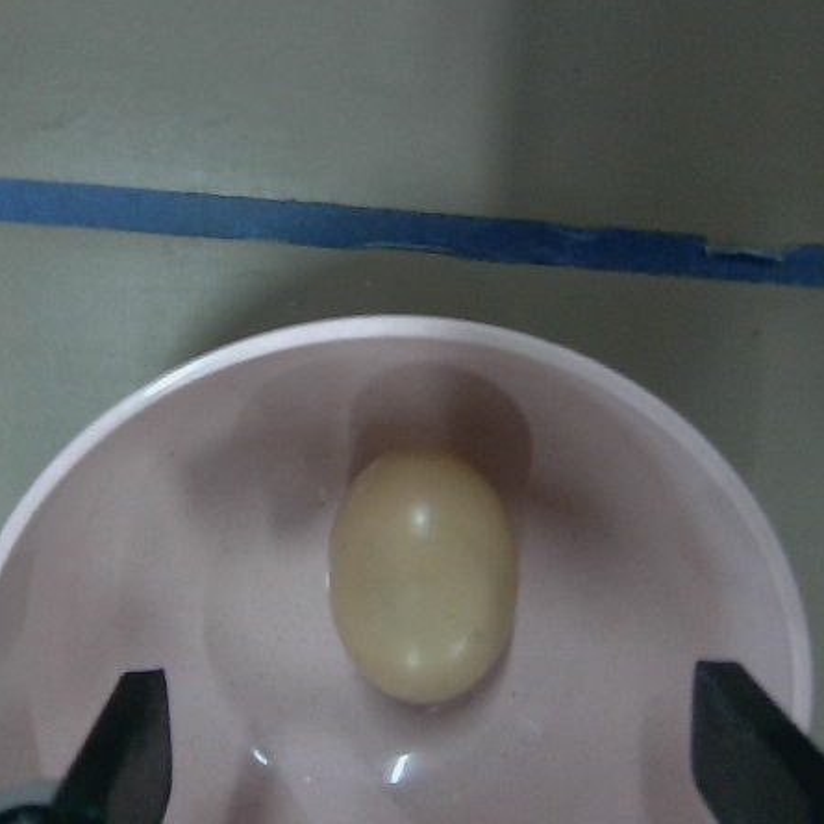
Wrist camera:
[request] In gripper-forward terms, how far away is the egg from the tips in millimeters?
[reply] 23
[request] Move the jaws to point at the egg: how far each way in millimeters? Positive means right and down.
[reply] (2, -21)
